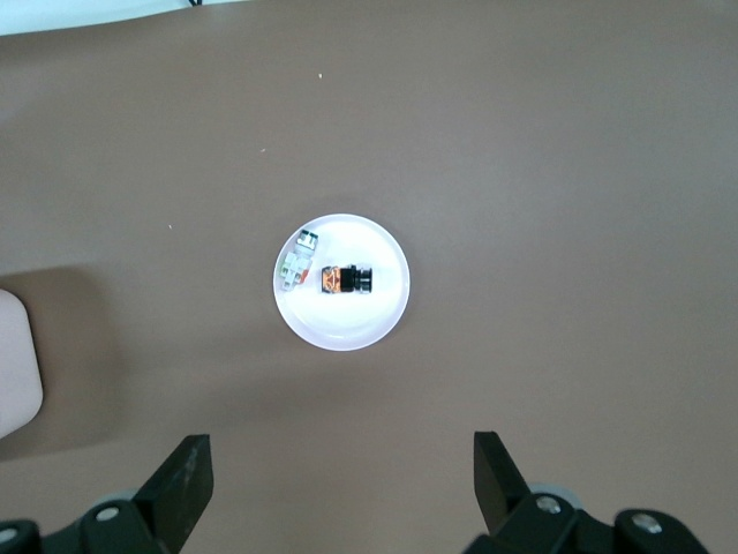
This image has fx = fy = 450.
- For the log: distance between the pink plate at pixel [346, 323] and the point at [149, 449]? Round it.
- Close to 33 centimetres.
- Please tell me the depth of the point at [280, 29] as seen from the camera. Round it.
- It's about 60 centimetres away.
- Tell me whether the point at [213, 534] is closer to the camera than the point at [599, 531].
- no
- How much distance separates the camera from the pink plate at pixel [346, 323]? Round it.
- About 62 centimetres.
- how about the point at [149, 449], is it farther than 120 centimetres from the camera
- no
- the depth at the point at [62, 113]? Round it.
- Around 61 centimetres.
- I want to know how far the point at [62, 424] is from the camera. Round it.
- It's about 63 centimetres away.
